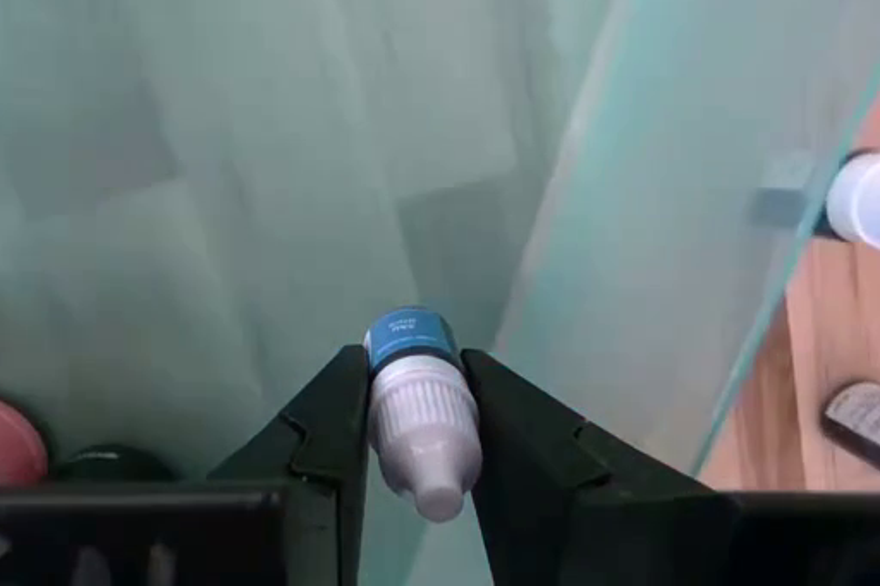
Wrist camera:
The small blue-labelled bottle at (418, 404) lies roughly 1.1 in from the fingertips.
